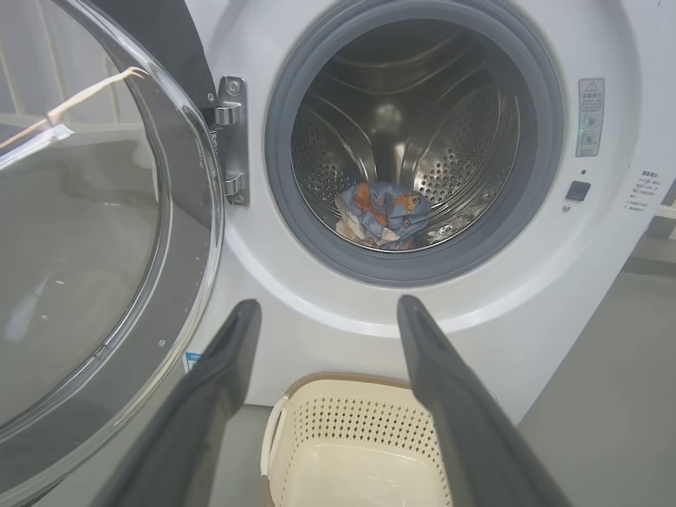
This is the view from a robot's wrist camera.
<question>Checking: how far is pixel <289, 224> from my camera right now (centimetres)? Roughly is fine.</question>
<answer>41 centimetres, roughly.</answer>
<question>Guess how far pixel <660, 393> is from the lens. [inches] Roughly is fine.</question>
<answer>I'd say 28 inches.</answer>
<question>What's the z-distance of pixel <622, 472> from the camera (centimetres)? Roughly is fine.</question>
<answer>It's 55 centimetres away.</answer>
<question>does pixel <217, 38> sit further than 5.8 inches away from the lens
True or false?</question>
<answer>true</answer>
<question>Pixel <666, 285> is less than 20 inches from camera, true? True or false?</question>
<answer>false</answer>
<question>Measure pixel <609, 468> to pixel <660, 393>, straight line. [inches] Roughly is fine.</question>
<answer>Around 11 inches.</answer>
